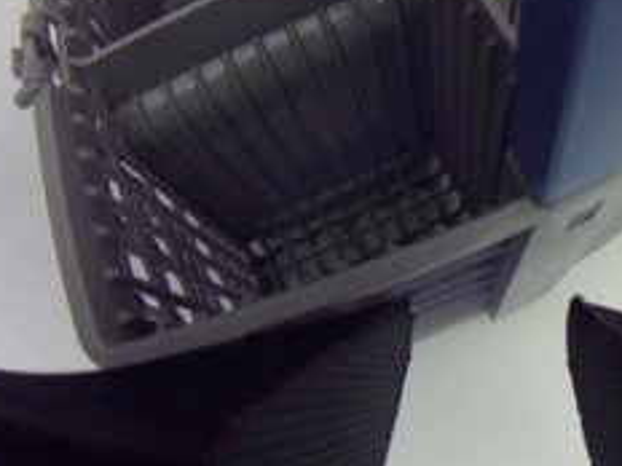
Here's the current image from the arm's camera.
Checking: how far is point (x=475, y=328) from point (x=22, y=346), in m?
The distance is about 0.172 m.
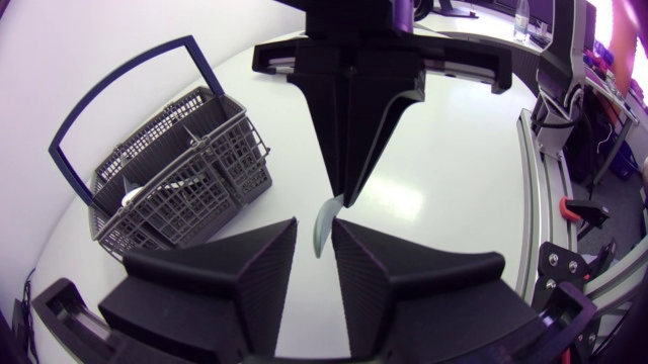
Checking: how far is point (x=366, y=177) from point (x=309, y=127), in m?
The distance is about 0.260 m.
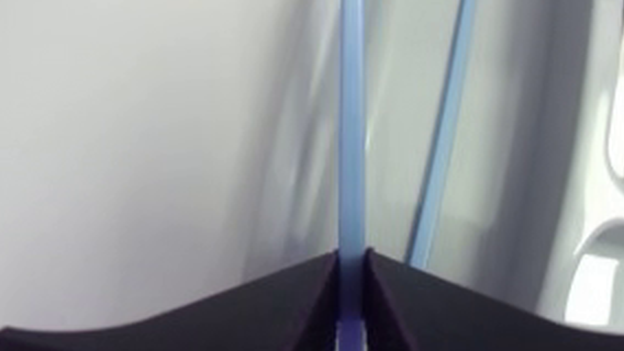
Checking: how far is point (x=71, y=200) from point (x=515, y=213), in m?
The distance is about 0.181 m.
